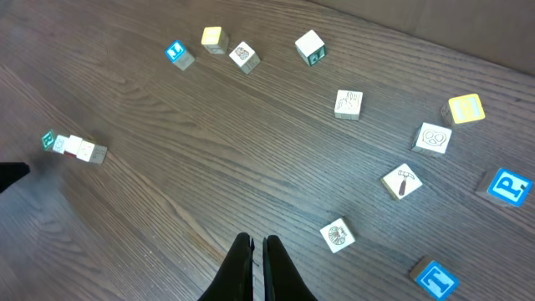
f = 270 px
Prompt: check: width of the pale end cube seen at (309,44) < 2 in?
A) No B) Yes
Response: B) Yes

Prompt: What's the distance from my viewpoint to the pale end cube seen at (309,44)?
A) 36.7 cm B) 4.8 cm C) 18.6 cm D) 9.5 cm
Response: A) 36.7 cm

